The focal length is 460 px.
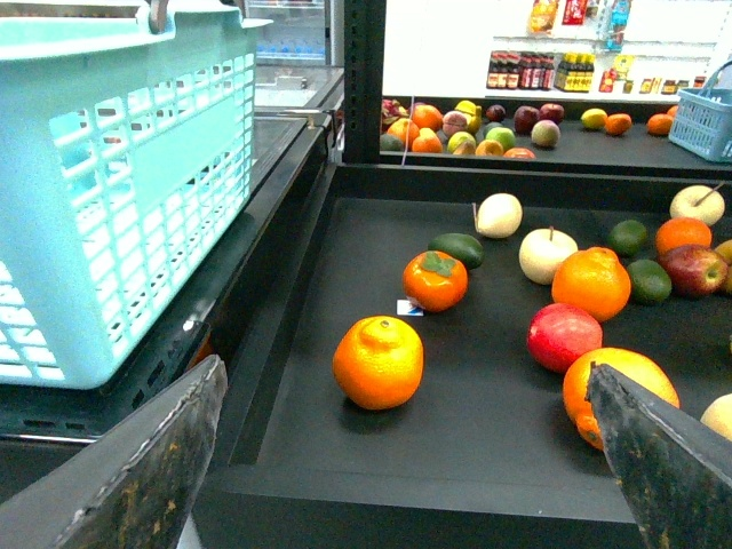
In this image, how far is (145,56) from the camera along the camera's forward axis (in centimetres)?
27.1

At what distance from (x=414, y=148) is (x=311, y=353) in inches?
30.52

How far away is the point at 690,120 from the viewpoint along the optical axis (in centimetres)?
128.1

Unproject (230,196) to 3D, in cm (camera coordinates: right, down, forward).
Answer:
(-13.9, -8.6, 46.9)

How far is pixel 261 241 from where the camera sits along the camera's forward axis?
1.657ft

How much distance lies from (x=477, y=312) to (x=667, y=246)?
1.248 feet

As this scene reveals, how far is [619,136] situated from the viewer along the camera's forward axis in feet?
4.677

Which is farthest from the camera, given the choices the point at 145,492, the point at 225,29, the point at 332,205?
the point at 332,205

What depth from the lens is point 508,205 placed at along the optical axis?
82.5cm

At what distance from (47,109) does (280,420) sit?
367 millimetres

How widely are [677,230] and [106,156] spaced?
85.2cm

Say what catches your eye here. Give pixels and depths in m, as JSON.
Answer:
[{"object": "turquoise basket", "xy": [114, 195], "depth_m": 0.264}, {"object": "knobbly orange", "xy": [379, 363], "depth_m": 0.466}]

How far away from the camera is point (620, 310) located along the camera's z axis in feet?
2.065

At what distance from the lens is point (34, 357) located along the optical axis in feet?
0.848

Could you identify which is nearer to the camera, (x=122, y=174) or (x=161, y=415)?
(x=161, y=415)

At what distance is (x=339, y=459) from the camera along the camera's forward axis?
1.463 feet

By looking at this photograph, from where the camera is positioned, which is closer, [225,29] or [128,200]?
[128,200]

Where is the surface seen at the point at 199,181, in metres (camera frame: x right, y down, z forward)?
(-0.139, -0.082, 0.382)
